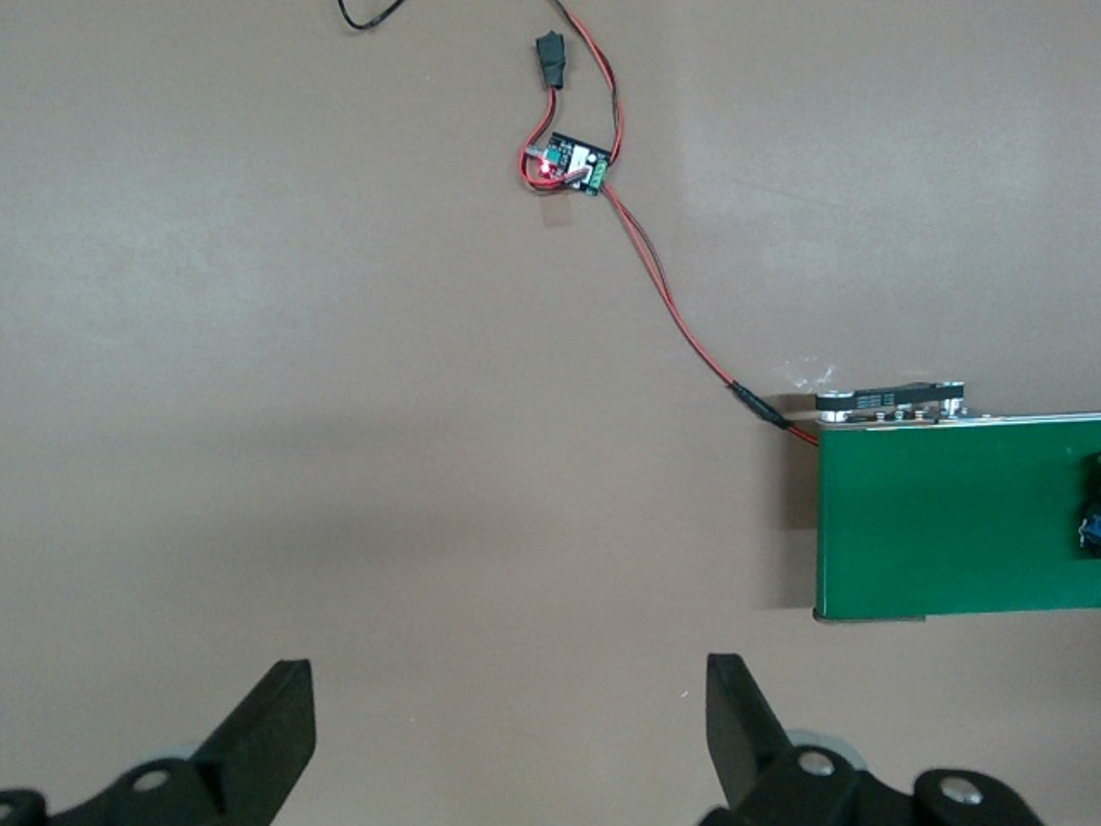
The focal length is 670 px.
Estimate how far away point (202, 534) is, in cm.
58.3
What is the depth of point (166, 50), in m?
0.519
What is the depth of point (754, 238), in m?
0.532
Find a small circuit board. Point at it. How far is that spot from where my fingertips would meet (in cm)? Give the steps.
Where the fingertips would meet: at (514, 672), depth ≈ 16.4 cm
Small circuit board: at (568, 155), depth ≈ 51.8 cm
Forward = object depth - fingertip depth = 51.8 - 16.4 = 35.4 cm
Right of the fingertips ≈ 2.0 cm
Down from the fingertips ≈ -26.8 cm
Total distance = √(forward² + right² + down²) = √(35.4² + 2.0² + (-26.8)²) = 44.4 cm
